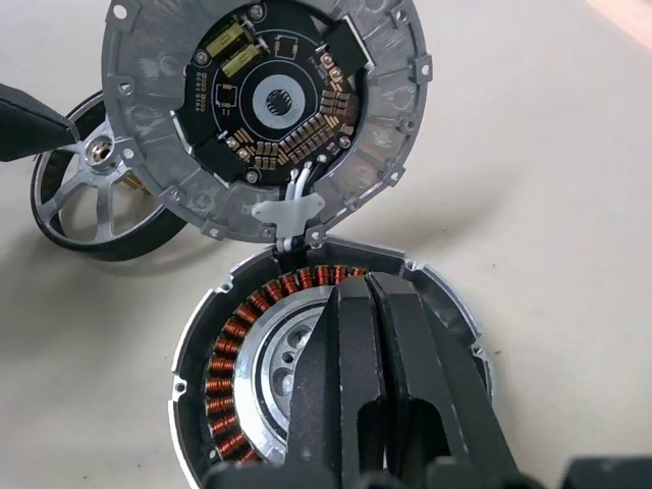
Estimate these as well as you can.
Prompt: What depth does the camera see the point at (125, 277) at? Tell me briefly.
Response: Roughly 6.7 inches.

Prompt: In this photo, does the point at (99, 115) lie less than 5.7 inches from the point the shot was taken from? Write 1 for yes and 0 for no.
Response: 0

Prompt: The point at (488, 273) or the point at (195, 193), farther from camera? Tell me briefly.
Response: The point at (488, 273).

Prompt: For the point at (510, 390) and the point at (138, 196), which is farther from the camera? Answer in a sentence.
Response: It would be the point at (138, 196).

Prompt: Is the point at (533, 328) in excess of 10 inches from the lens? Write 1 for yes and 0 for no.
Response: 0

